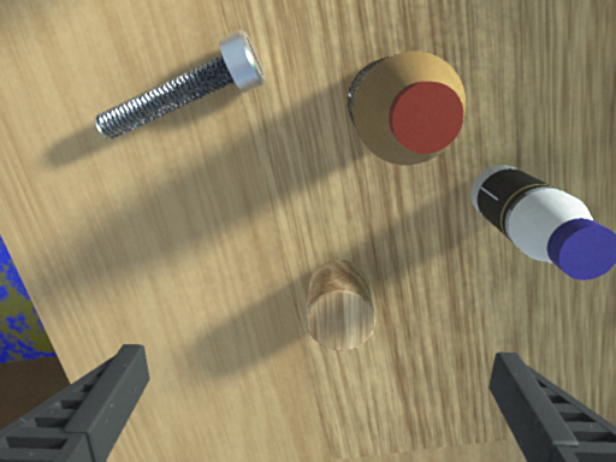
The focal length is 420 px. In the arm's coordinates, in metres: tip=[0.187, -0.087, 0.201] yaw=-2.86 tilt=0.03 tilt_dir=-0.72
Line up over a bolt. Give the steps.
Bolt: at (188, 87)
Spot straight below the gripper: (324, 174)
Gap right in the picture: about -0.094 m
Gap up in the picture: about 0.066 m
Picture right, in the arm's axes = (cos(yaw), sin(yaw)) = (cos(-2.86), sin(-2.86)) = (-0.961, -0.278)
Picture up, in the arm's axes = (-sin(yaw), cos(yaw)) = (0.278, -0.961)
Move = gap right * picture right + gap up * picture up = -0.094 * (-0.961, -0.278) + 0.066 * (0.278, -0.961) = (0.109, -0.037) m
New position = tip + move = (0.187, -0.087) + (0.109, -0.037) = (0.296, -0.124) m
Length of the move = sqrt(0.109^2 + (-0.037)^2) = 0.115 m
Already lined up (within 0.02 m)? 0.115 >= 0.02, so no
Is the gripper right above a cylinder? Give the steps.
Cylinder: at (339, 306)
Spot straight below the gripper: (324, 174)
Gap right in the picture: about 0.013 m
Gap up in the picture: about -0.084 m
Picture right, in the arm's axes = (cos(yaw), sin(yaw)) = (cos(-2.86), sin(-2.86)) = (-0.961, -0.278)
Picture up, in the arm's axes = (-sin(yaw), cos(yaw)) = (0.278, -0.961)
Move = gap right * picture right + gap up * picture up = 0.013 * (-0.961, -0.278) + (-0.084) * (0.278, -0.961) = (-0.036, 0.077) m
New position = tip + move = (0.187, -0.087) + (-0.036, 0.077) = (0.151, -0.010) m
Length of the move = sqrt((-0.036)^2 + 0.077^2) = 0.085 m
Lined up (within 0.02 m)? 0.085 >= 0.02, so no
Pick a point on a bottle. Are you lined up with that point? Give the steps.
Bottle: at (412, 111)
Spot straight below the gripper: (324, 174)
Gap right in the picture: about 0.037 m
Gap up in the picture: about 0.060 m
Picture right, in the arm's axes = (cos(yaw), sin(yaw)) = (cos(-2.86), sin(-2.86)) = (-0.961, -0.278)
Picture up, in the arm's axes = (-sin(yaw), cos(yaw)) = (0.278, -0.961)
Move = gap right * picture right + gap up * picture up = 0.037 * (-0.961, -0.278) + 0.060 * (0.278, -0.961) = (-0.019, -0.068) m
New position = tip + move = (0.187, -0.087) + (-0.019, -0.068) = (0.168, -0.155) m
Length of the move = sqrt((-0.019)^2 + (-0.068)^2) = 0.071 m
Lined up (within 0.02 m)? 0.071 >= 0.02, so no
